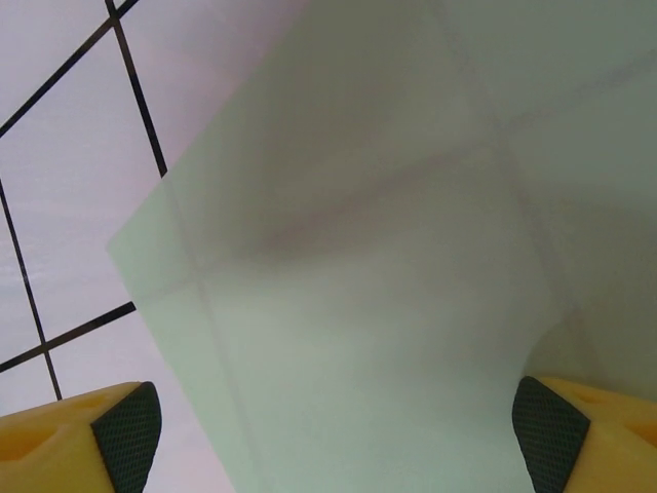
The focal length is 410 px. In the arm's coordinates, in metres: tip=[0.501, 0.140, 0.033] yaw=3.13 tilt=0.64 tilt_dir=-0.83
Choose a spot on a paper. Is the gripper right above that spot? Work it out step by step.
Paper: at (359, 257)
Where the gripper would land: (367, 376)
Offset right in the image ≈ -0.001 m
Offset up in the image ≈ 0.033 m
Image right, in the arm's axes = (cos(yaw), sin(yaw)) = (cos(3.13), sin(3.13)) = (-1.000, 0.012)
Image up, in the arm's axes = (-sin(yaw), cos(yaw)) = (-0.012, -1.000)
Move = offset right × image right + offset up × image up = -0.001 × (-1.000, 0.012) + 0.033 × (-0.012, -1.000) = (0.001, -0.033) m
Goal = tip + move = (0.501, 0.140) + (0.001, -0.033) = (0.502, 0.107) m
Distance to move = √(0.001² + (-0.033)²) = 0.033 m
Lined up (within 0.02 m)? 0.033 ≥ 0.02, so no
